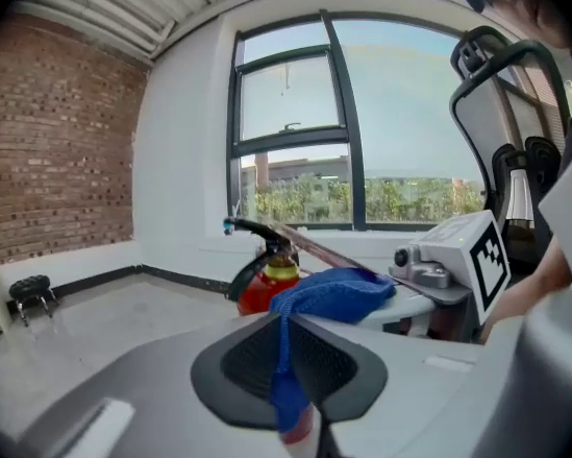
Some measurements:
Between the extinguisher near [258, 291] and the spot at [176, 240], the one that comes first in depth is the extinguisher near [258, 291].
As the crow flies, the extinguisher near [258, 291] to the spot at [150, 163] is 164 cm.
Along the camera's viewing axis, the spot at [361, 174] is 91 cm out.
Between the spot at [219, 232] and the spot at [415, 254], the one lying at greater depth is the spot at [219, 232].
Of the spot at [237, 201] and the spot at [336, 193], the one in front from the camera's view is the spot at [336, 193].
